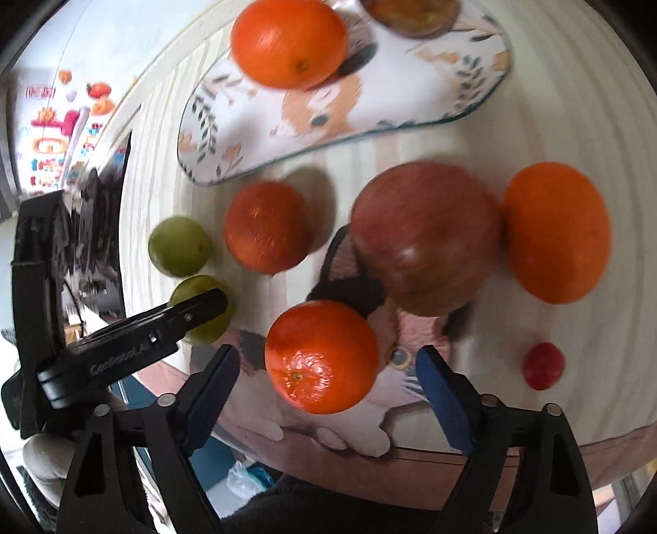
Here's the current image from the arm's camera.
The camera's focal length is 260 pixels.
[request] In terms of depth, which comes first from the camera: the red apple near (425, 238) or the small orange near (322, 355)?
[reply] The red apple
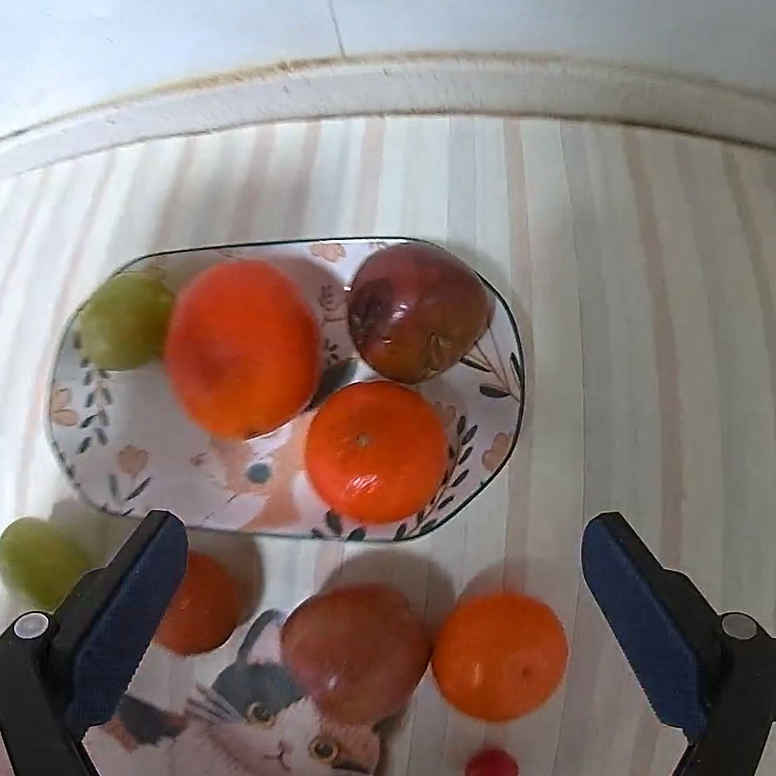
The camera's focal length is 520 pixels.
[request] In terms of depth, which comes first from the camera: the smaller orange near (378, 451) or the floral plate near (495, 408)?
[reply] The smaller orange
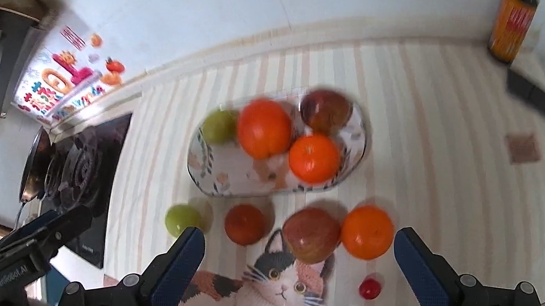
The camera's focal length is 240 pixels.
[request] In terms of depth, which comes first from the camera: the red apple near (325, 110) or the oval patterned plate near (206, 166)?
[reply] The red apple
